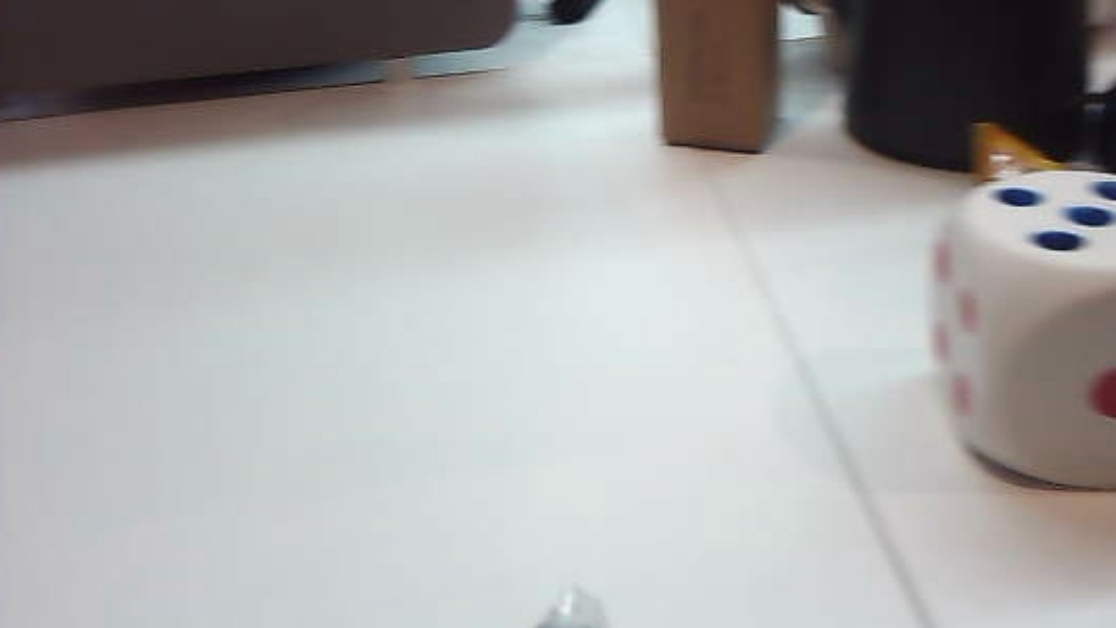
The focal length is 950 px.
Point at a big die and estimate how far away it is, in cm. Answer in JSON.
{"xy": [1092, 330], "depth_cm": 28.4}
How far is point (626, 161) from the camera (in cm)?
58.2
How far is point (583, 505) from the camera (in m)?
0.325
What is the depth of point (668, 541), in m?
0.309
